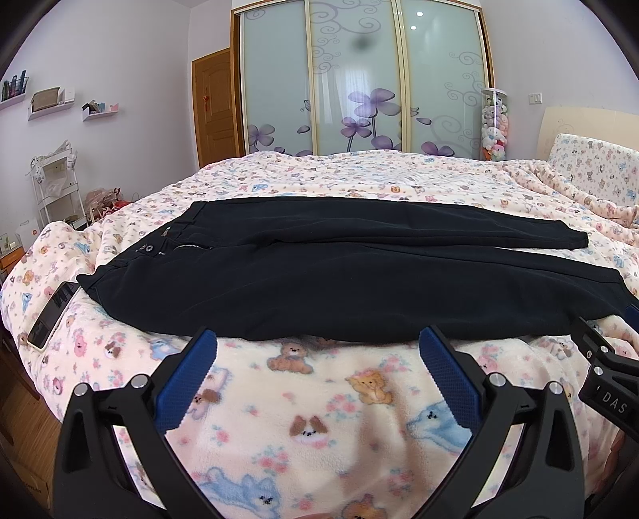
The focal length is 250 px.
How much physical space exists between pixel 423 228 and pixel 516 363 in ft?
0.363

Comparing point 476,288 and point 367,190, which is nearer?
point 476,288

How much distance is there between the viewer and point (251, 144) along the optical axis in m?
1.080

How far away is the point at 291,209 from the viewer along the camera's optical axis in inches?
8.60

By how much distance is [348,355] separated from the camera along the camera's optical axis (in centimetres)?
8.4

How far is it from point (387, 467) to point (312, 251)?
0.396 feet

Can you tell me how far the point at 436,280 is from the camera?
116 millimetres

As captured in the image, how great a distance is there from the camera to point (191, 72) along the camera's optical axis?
111.0 cm

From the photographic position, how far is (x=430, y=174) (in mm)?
422

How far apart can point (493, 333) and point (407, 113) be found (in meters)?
1.086

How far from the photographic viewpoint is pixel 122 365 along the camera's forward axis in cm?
7.4

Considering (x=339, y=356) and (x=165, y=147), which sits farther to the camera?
(x=165, y=147)

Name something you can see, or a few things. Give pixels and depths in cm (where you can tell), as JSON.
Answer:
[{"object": "white rack", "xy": [56, 184]}, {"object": "sliding-door wardrobe", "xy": [360, 80], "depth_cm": 83.5}, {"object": "pink bear-print blanket", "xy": [320, 419], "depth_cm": 6.2}, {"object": "phone", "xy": [50, 315]}]

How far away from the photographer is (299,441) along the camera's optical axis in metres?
0.056

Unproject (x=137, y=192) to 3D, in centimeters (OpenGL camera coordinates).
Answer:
(-89.9, 35.5, -94.0)

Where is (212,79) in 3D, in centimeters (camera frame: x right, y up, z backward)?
(-66.2, 115.1, -110.4)

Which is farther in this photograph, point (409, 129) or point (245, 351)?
point (409, 129)

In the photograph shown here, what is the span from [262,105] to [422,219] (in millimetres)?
1114
